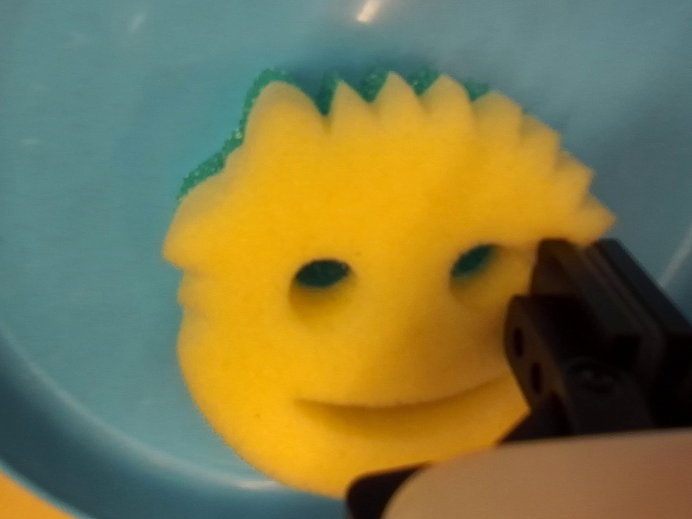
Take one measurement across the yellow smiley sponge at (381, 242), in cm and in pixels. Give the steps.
Physical size ~ 10.0 cm
Edge pixels: (275, 479), (455, 80)
Size in the image = sqrt((455 - 275)**2 + (479 - 80)**2) = 438 px
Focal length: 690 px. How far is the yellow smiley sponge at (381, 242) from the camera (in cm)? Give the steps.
Depth = focal length * physical size / size in the image = 690 * 10.0 / 438 = 15.8 cm
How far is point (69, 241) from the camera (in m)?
0.171
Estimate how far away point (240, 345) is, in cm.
15.2
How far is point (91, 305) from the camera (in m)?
0.181
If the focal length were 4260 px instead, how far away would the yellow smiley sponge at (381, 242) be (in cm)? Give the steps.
Depth = focal length * physical size / size in the image = 4260 * 10.0 / 438 = 97.3 cm
